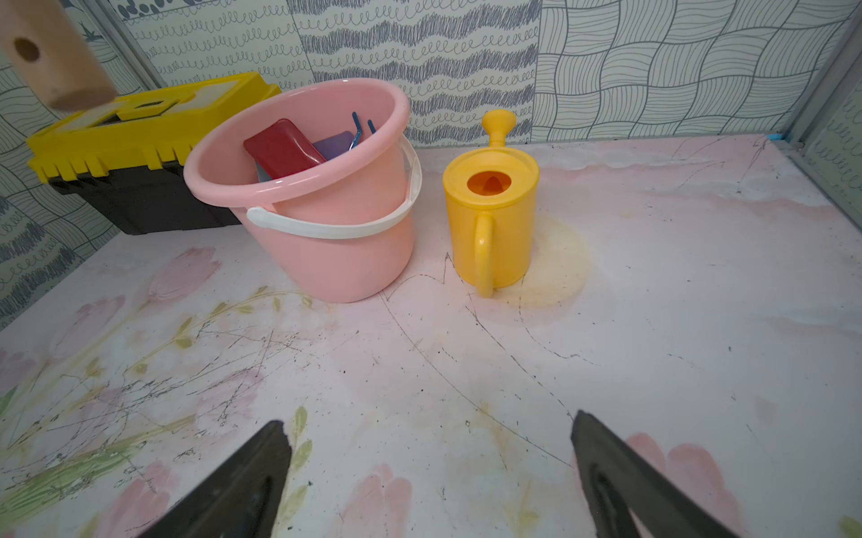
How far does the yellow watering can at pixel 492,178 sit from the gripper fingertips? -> roughly 10.0 inches
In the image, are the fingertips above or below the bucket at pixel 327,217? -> below
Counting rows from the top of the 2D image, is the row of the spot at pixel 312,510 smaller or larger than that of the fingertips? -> larger
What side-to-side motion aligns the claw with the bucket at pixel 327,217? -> 3.4 inches to the left
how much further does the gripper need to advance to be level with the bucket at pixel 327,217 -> roughly 7.3 inches
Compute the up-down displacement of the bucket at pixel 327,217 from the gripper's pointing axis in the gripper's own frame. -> 0.2 inches up
